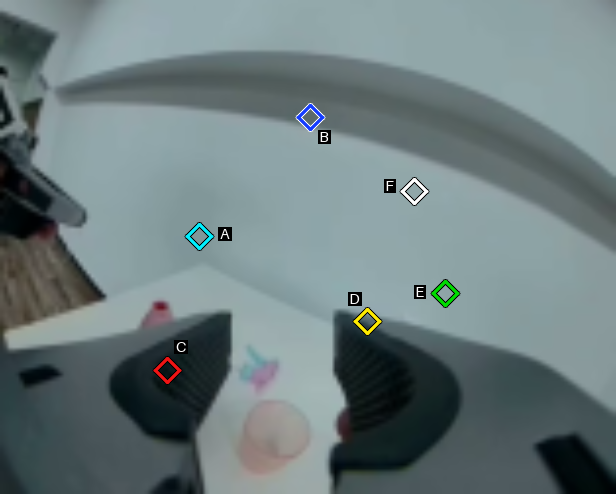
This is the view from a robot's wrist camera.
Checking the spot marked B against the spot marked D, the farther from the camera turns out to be the spot marked B.
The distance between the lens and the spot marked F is 0.562 meters.
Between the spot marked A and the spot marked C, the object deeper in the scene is the spot marked A.
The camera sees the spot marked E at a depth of 0.585 meters.
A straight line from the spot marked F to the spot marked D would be 0.572 meters long.
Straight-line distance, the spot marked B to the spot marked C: 0.698 meters.
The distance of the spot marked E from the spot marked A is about 0.854 meters.
